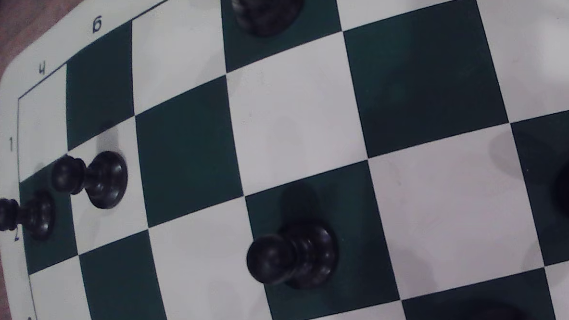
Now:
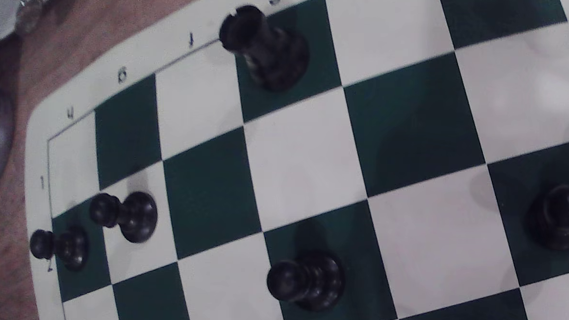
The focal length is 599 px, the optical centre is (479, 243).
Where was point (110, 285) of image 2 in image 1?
[77, 256]
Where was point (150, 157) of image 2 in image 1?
[122, 113]
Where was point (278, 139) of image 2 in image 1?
[266, 91]
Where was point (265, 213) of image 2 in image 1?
[248, 175]
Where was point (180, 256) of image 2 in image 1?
[151, 223]
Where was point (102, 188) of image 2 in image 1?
[70, 149]
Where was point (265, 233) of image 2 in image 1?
[247, 197]
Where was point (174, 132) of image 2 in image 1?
[148, 84]
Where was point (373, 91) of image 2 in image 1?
[377, 36]
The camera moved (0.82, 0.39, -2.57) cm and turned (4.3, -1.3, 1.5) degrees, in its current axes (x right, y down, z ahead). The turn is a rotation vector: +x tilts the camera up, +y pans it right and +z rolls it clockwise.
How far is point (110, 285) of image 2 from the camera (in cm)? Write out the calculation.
Same point in image 1: (77, 256)
Lens distortion: too large to triangulate
Depth ≈ 18.5 cm
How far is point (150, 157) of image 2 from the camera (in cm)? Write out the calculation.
Same point in image 1: (122, 113)
Lens distortion: too large to triangulate
Depth ≈ 18.5 cm
